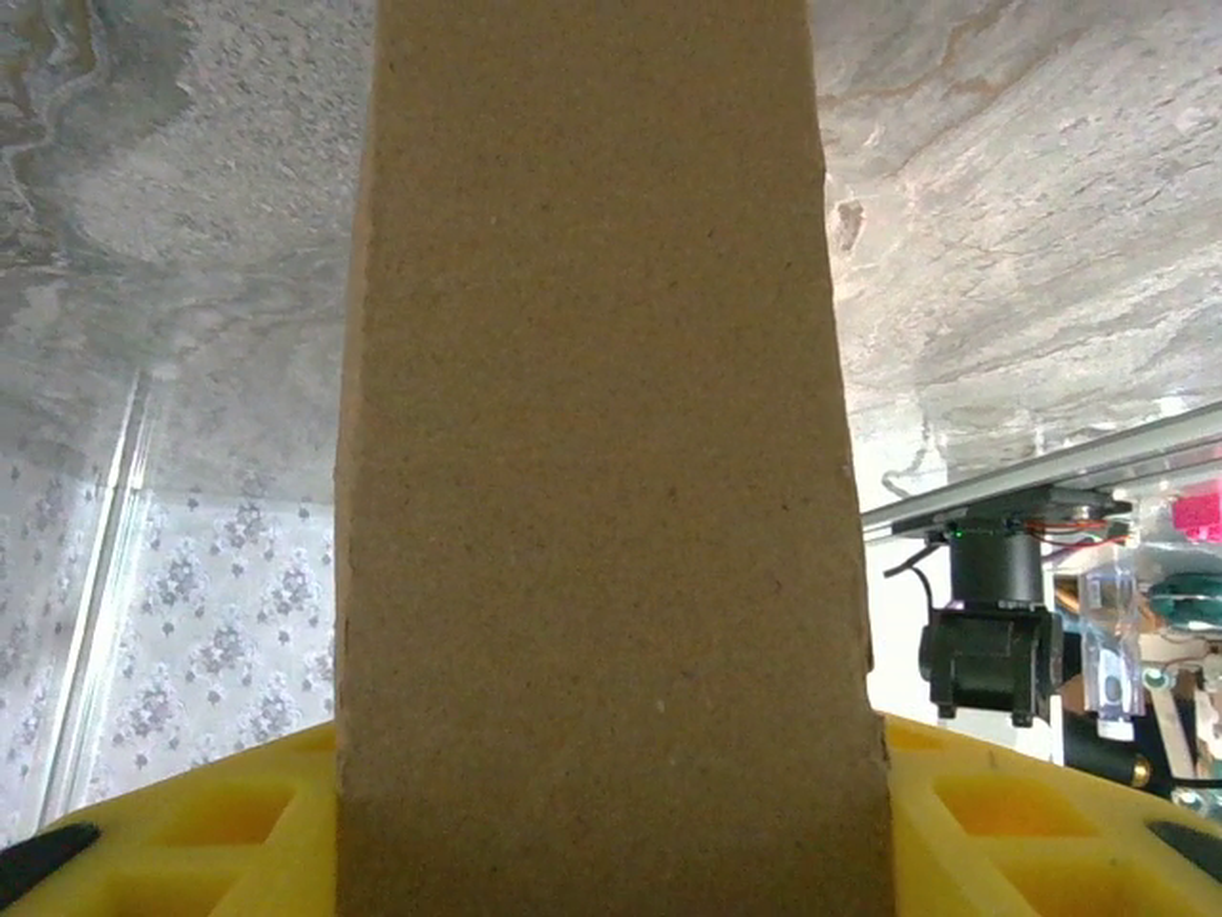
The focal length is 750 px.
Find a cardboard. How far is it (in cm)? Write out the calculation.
Pixel: (604, 711)
Opposite edges: (340, 458), (848, 458)
Apparent span = 848 - 340 = 508 px
Actual span: about 5.0 cm
Depth = focal length * actual span / apparent span = 750 * 5.0 / 508 = 7.4 cm
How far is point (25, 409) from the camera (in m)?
0.458
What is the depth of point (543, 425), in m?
0.072
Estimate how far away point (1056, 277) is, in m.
0.209
